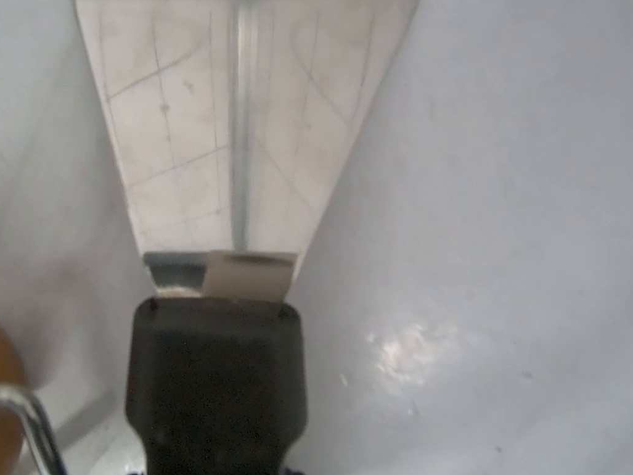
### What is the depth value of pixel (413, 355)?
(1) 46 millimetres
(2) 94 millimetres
(2) 94 millimetres

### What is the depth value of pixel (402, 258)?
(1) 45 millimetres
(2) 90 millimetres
(2) 90 millimetres

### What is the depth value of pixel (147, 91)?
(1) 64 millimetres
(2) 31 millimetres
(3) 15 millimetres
(1) 64 millimetres

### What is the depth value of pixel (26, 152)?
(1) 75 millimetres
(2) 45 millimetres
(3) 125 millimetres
(1) 75 millimetres

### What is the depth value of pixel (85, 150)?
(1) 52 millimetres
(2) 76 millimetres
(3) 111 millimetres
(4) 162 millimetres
(2) 76 millimetres

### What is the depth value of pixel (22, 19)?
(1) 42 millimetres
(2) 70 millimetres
(2) 70 millimetres

